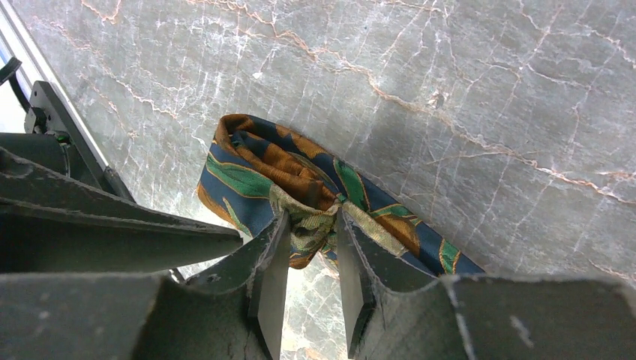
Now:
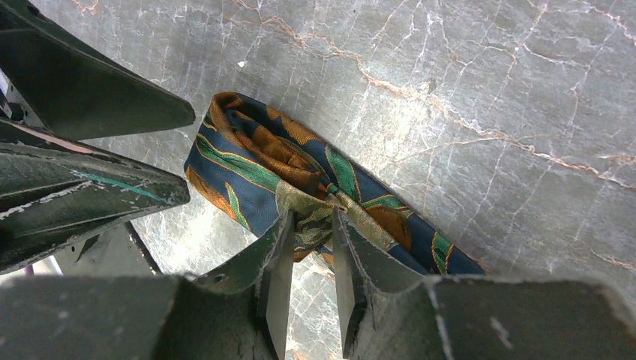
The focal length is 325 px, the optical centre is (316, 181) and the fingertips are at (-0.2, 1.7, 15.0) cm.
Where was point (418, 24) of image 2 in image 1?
[427, 42]
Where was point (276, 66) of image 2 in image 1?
[290, 78]
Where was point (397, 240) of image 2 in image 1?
[406, 247]
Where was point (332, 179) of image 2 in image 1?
[341, 190]
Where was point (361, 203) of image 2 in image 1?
[370, 212]
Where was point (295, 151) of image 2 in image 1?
[305, 165]
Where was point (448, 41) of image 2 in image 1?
[455, 59]
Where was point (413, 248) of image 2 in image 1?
[422, 254]
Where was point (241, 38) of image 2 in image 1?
[256, 51]
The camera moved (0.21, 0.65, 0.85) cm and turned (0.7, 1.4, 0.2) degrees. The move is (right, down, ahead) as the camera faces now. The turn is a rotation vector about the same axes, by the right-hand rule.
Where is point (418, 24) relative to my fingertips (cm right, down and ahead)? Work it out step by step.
In image 1: (427, 42)
Lens distortion: small
Without the rotation = (427, 42) rotated by (-0.7, -1.4, -0.2) degrees = (417, 47)
Parallax in y = 47 - 24 = 23 px
Pixels from centre = 47 - 181 = -134 px
Depth = (focal length · move down - pixels from centre · move ahead) / parallax = (325 · 0.65 - (-134) · 0.85) / 23 = (211.25 - (-113.9)) / 23 = 325.15 / 23 = 14.1 cm
Right of the camera = (x - centre x) · depth / focal length = (418 - 316) · 14.1 / 325 = 4.4 cm
Down from the camera = (y - centre y) · depth / focal length = (24 - 181) · 14.1 / 325 = -6.8 cm
Offset = (right, down, depth) - fingertips = (4.4, -6.8, 14.1) - (-0.2, 1.7, 15.0) = (4.6, -8.5, -0.9) cm
Between the fingers? no
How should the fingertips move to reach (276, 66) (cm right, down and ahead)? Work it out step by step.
In image 1: (290, 78)
Lens distortion: small
Without the rotation = (290, 78) rotated by (-0.7, -1.4, -0.2) degrees = (282, 82)
Parallax in y = 82 - 66 = 16 px
Pixels from centre = 82 - 181 = -99 px
Depth = (focal length · move down - pixels from centre · move ahead) / parallax = (325 · 0.65 - (-99) · 0.85) / 16 = (211.25 - (-84.15)) / 16 = 295.4 / 16 = 18.5 cm
Right of the camera = (x - centre x) · depth / focal length = (276 - 316) · 18.5 / 325 = -2.3 cm
Down from the camera = (y - centre y) · depth / focal length = (66 - 181) · 18.5 / 325 = -6.5 cm
Offset = (right, down, depth) - fingertips = (-2.3, -6.5, 18.5) - (-0.2, 1.7, 15.0) = (-2.1, -8.2, 3.5) cm
Between the fingers? no
